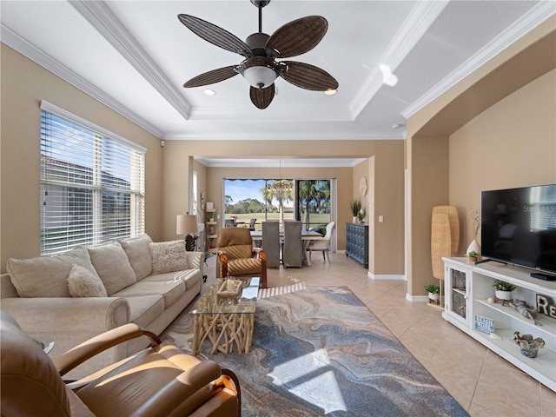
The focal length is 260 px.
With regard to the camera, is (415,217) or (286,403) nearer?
(286,403)

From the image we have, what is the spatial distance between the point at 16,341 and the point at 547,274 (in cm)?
333

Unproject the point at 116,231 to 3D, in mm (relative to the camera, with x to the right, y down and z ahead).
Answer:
(-2234, 319, 3598)

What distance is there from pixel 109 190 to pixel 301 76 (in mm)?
2887

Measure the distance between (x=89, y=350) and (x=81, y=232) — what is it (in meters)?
1.99

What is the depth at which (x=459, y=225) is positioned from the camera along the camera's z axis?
3475 millimetres

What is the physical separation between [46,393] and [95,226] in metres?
2.88

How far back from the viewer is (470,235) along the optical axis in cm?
338

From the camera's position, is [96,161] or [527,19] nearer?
[527,19]

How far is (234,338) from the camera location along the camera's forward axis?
2410 mm

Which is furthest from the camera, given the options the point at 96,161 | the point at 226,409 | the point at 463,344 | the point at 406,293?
the point at 406,293

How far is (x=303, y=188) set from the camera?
842 cm

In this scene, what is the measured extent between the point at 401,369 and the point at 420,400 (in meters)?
0.35

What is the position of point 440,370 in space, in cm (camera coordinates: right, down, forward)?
(136, 135, 216)

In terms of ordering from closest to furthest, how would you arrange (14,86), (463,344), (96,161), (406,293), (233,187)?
(14,86) → (463,344) → (96,161) → (406,293) → (233,187)

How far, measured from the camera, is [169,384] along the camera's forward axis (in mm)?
1120

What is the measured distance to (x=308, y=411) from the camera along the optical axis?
171 cm

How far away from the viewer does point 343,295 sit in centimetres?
400

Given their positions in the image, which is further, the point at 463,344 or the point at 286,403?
the point at 463,344

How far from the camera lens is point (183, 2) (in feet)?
6.63

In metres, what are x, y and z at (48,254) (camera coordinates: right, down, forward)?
(-2.20, 0.44, 2.48)

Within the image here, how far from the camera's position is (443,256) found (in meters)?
3.39

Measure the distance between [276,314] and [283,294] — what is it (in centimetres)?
79
